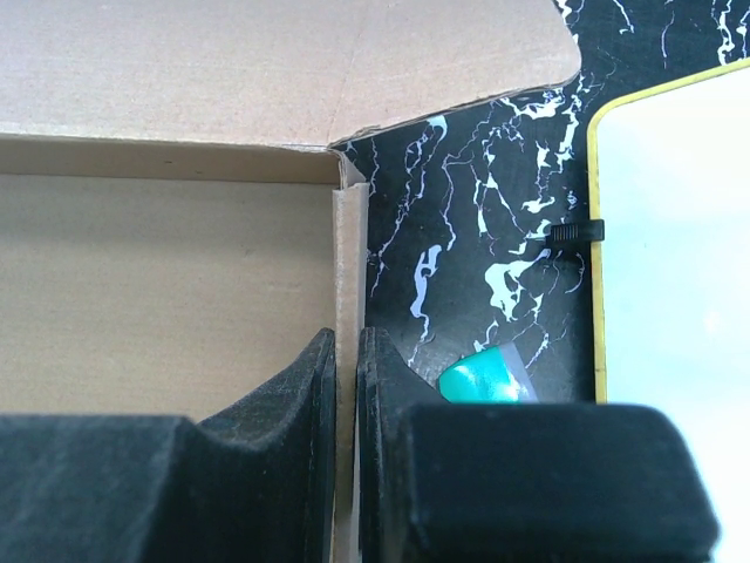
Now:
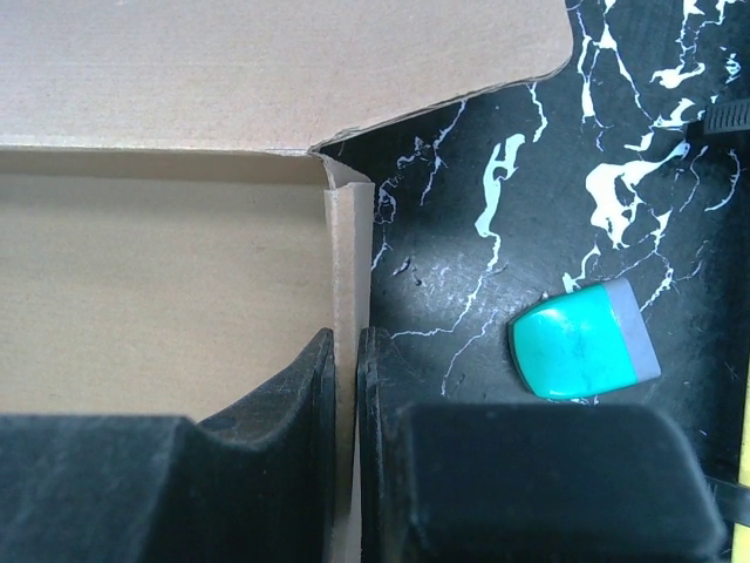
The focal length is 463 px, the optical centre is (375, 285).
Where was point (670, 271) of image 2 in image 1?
[547, 335]
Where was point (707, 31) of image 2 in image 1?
[553, 177]
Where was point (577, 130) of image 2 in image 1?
[476, 242]
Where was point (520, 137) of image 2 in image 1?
[438, 247]
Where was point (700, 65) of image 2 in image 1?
[551, 198]
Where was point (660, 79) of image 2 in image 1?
[527, 207]
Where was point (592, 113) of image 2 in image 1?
[485, 229]
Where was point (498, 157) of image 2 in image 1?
[424, 261]
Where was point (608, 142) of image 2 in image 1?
[497, 249]
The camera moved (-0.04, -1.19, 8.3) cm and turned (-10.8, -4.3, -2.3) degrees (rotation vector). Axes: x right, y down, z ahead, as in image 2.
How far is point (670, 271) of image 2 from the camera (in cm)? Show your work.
Same point in image 1: (547, 335)
Lens distortion: small
Without the rotation = (547, 335) rotated by (10.8, 4.3, 2.3) degrees = (587, 255)
Parallax in x = 587 - 670 = -83 px
Pixels from centre = 587 - 375 = 212 px
Depth = (focal length × move right - pixels from centre × move ahead) / parallax = (463 × (-0.04) - 212 × 8.3) / (-83) = (-18.52 - 1759.6) / (-83) = -1778.12 / (-83) = 21.4 cm
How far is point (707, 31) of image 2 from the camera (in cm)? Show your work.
Same point in image 1: (553, 177)
Lens distortion: small
Without the rotation = (553, 177) rotated by (10.8, 4.3, 2.3) degrees = (614, 83)
Parallax in x = 614 - 707 = -93 px
Pixels from centre = 614 - 375 = 239 px
Depth = (focal length × move right - pixels from centre × move ahead) / parallax = (463 × (-0.04) - 239 × 8.3) / (-93) = (-18.52 - 1983.7) / (-93) = -2002.22 / (-93) = 21.5 cm
